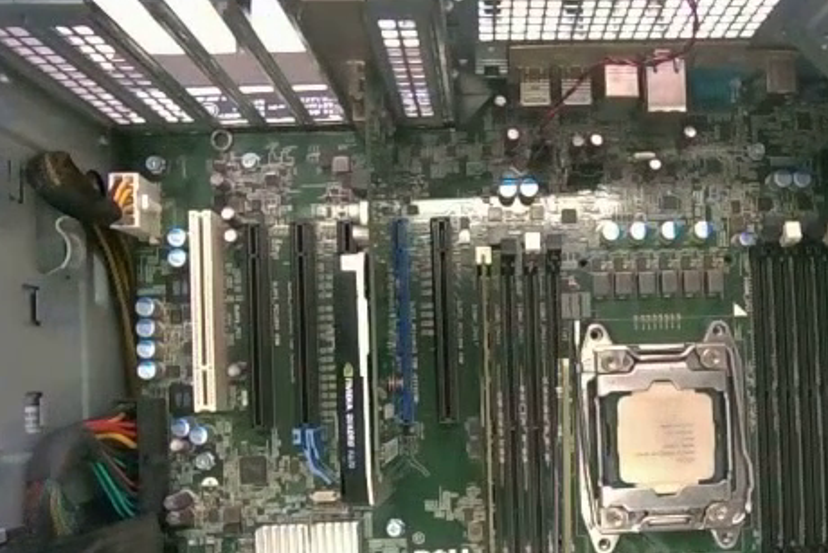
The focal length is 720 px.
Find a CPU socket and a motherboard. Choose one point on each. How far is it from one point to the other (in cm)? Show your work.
CPU socket: pixel (663, 406), depth ≈ 31.5 cm
Motherboard: pixel (512, 366), depth ≈ 31.7 cm
Offset in the image plane ≈ 6.9 cm
Depth offset = 31.7 − 31.5 = 0.2 cm
Straight-line distance = √(offset in the image plane² + depth offset²) = √(6.9² + 0.2²) = 6.9 cm
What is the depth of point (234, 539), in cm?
31.3
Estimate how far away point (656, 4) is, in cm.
26.0
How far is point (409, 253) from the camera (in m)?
0.319
